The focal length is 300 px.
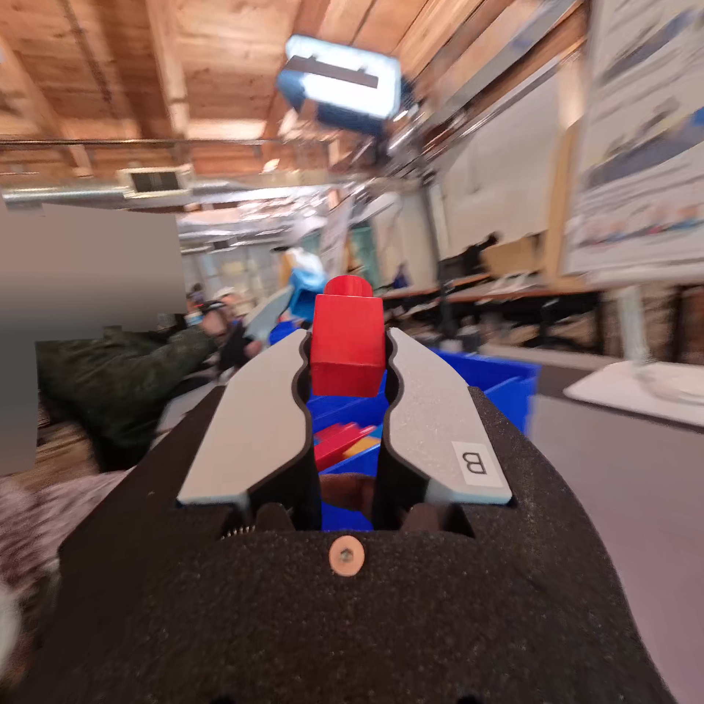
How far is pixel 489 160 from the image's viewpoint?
4775 mm

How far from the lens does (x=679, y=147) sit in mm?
321

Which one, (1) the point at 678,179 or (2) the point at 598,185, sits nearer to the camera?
(1) the point at 678,179

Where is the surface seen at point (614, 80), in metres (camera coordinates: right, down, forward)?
(0.332, -0.342, 0.373)

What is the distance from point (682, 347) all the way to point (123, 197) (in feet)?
17.964

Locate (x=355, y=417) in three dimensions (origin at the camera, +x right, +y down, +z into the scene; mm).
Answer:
(6, 97, 439)

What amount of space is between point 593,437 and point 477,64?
3991mm

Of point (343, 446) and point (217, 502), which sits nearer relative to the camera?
point (217, 502)

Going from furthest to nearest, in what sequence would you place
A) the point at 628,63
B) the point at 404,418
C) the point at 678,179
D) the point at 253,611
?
1. the point at 628,63
2. the point at 678,179
3. the point at 404,418
4. the point at 253,611

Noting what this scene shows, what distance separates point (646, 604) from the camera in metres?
0.178

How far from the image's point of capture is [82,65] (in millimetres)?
2762

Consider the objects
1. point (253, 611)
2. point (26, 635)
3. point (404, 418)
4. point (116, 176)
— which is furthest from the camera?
point (116, 176)

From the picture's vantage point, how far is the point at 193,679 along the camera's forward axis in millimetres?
38

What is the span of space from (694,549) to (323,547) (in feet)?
0.980

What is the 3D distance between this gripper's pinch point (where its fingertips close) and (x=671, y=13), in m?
0.542

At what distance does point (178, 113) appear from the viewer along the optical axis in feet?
10.335

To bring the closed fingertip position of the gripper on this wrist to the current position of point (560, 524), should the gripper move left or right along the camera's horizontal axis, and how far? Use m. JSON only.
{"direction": "right", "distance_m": 0.044}

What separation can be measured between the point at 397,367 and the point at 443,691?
0.244 ft

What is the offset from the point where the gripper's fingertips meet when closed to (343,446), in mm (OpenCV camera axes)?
(-8, 123, 213)

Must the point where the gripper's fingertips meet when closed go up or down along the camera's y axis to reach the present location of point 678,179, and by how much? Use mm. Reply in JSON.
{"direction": "up", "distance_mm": 180}

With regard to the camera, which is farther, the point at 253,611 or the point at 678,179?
the point at 678,179

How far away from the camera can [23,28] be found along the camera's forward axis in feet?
7.716

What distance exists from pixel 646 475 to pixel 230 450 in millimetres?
364

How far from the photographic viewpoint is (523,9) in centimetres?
246.6

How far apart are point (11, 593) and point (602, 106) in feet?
2.557

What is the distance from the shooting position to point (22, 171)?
11.841ft

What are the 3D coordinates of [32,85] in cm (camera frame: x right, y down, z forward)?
(-295.0, -245.3, 272.4)
